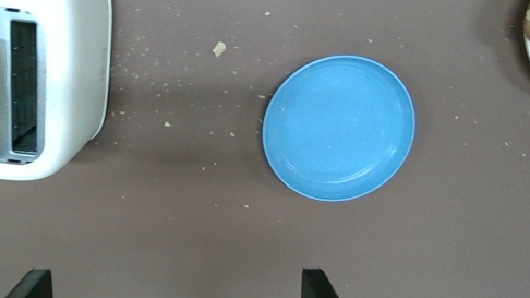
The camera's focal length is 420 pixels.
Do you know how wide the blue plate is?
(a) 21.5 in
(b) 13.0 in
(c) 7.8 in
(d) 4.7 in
(c) 7.8 in
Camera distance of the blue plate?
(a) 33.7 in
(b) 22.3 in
(b) 22.3 in
